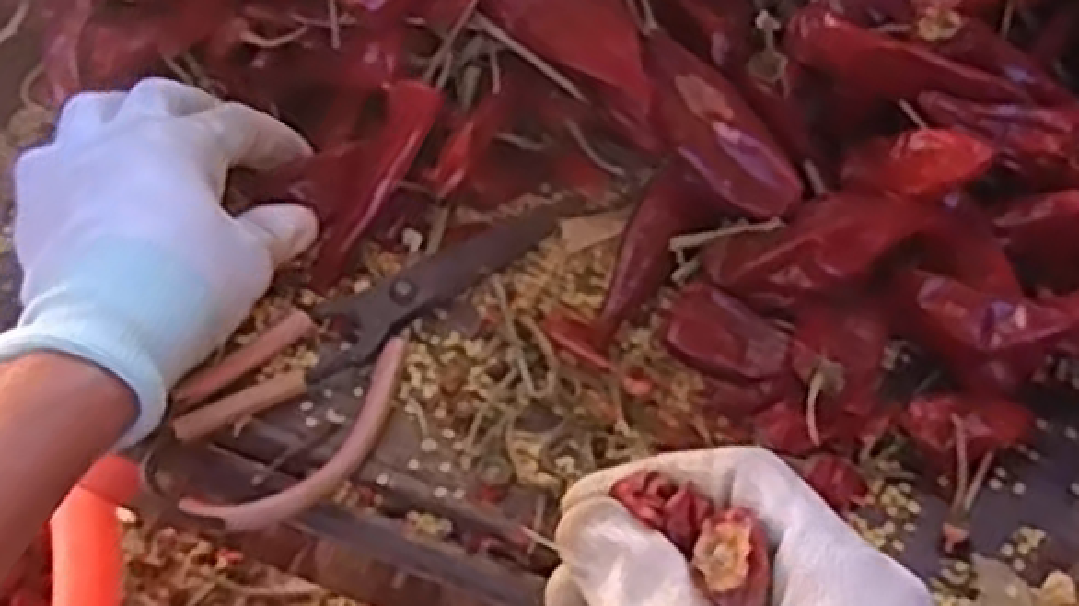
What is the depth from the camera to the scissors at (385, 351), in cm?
46.7
